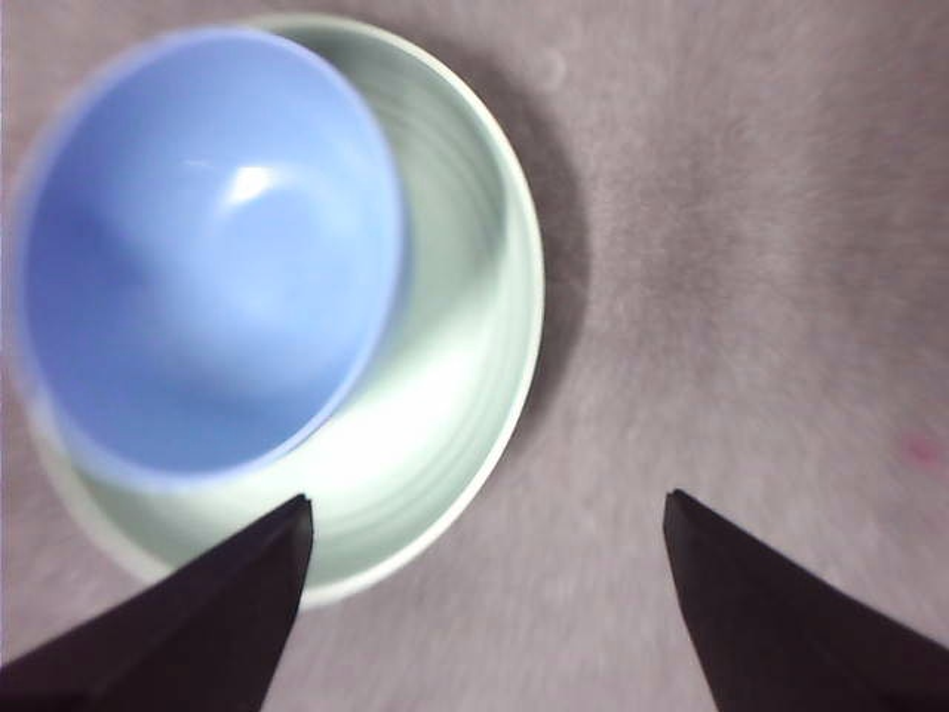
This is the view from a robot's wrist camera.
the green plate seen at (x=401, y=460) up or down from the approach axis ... down
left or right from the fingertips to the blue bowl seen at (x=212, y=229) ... left
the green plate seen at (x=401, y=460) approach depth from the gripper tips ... 10 centimetres
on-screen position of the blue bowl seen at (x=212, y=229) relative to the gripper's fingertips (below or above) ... above
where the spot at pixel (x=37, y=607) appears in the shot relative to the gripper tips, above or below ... below
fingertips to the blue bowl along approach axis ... 16 centimetres
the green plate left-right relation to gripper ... left
